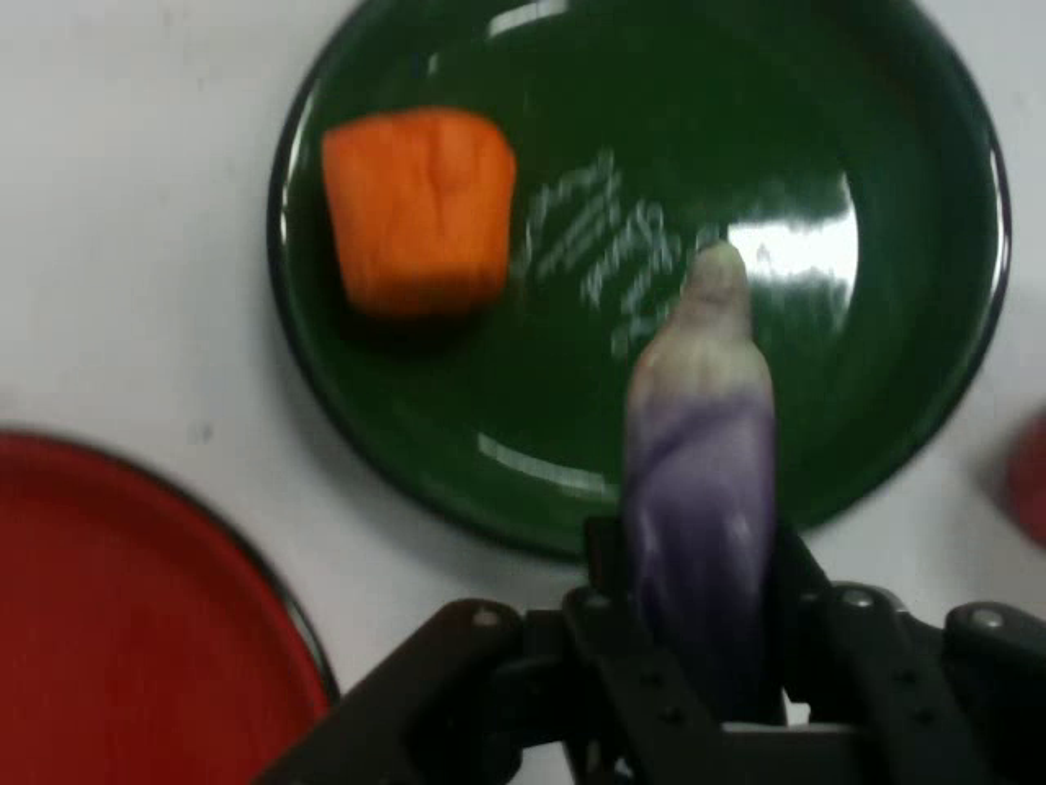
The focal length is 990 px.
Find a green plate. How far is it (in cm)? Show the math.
Position in the image: (814, 131)
Endpoints: (273, 277), (1004, 277)
Size in the image = 1004 − 273 = 731 px
True size ≈ 21.4 cm
Depth = focal length × true size / size in the image = 990 × 21.4 / 731 = 29.0 cm
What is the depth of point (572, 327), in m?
0.307
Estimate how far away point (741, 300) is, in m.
0.166
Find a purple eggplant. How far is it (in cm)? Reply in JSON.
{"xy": [698, 426], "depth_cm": 15.3}
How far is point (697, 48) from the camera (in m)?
0.323
